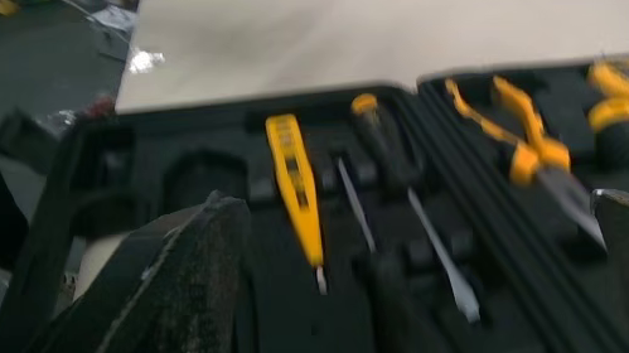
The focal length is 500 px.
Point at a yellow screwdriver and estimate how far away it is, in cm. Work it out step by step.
Pixel: (293, 167)
Edges: (286, 208), (317, 200)
Size in pixels = √((317 - 286)² + (208 - 200)²) = 32 px
True size ≈ 1.5 cm
Depth = focal length · true size / size in pixels = 500 · 1.5 / 32 = 23.4 cm
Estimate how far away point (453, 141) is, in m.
0.268
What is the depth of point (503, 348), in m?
0.173
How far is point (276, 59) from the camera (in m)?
0.394
